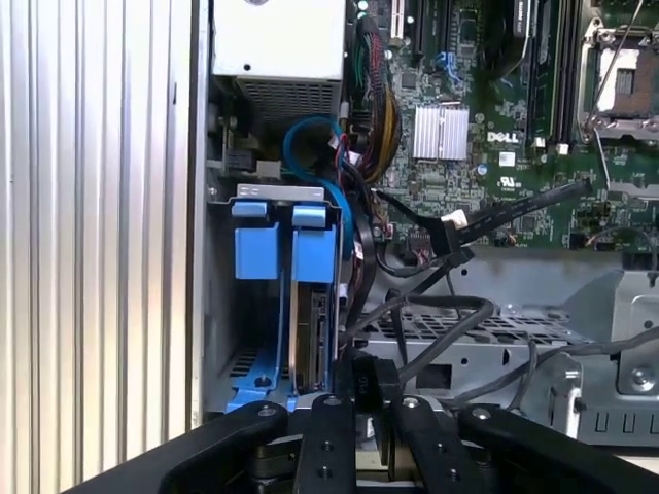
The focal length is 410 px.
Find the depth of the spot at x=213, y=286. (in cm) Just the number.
22.9
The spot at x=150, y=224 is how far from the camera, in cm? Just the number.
35.9
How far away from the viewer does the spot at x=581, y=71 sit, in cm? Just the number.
33.2
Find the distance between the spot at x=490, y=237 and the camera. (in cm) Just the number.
34.4
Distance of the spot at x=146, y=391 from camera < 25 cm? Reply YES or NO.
NO
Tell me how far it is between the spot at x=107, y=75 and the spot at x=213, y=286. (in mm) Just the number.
247
